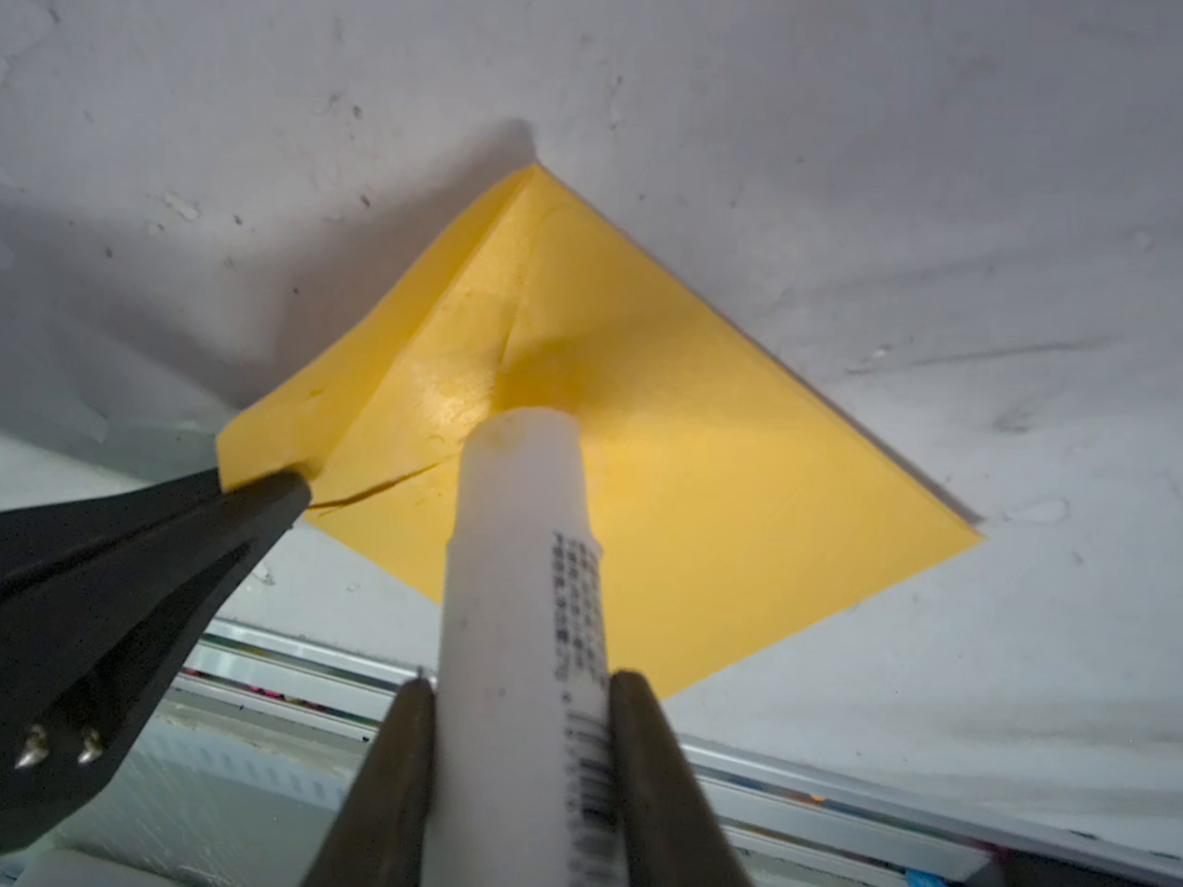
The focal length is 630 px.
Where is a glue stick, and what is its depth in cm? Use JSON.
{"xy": [524, 835], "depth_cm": 6.7}
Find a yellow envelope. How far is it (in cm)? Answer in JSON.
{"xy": [754, 515], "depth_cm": 13.3}
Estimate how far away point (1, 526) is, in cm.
11.3
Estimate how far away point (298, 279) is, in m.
0.13
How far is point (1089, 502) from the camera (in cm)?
11.6
